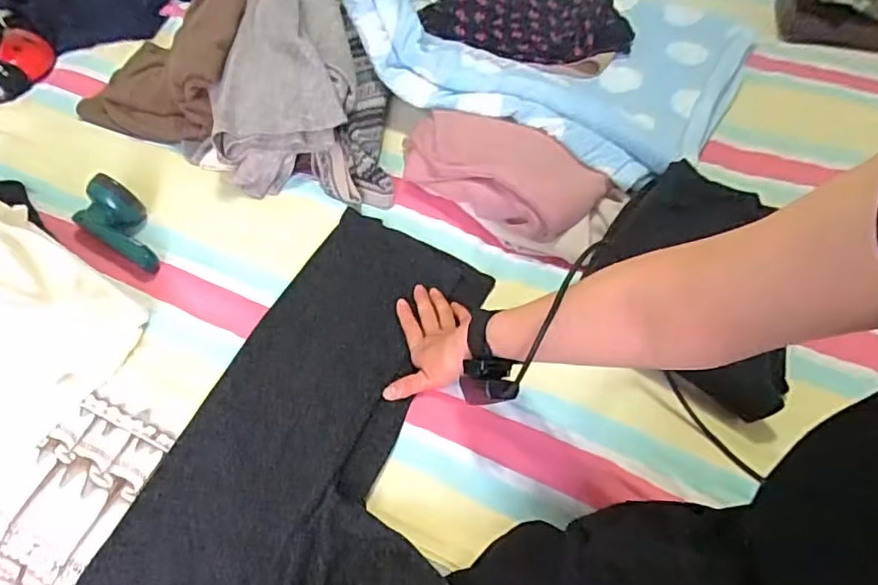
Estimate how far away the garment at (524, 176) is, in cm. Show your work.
Edges: (418, 119), (599, 234)
Actual size ≈ 27.5 cm
Apparent size = √((599 - 418)² + (234 - 119)²) = 214 px
Focal length ≈ 580 px
Depth = focal length × actual size / apparent size = 580 × 27.5 / 214 = 74.5 cm
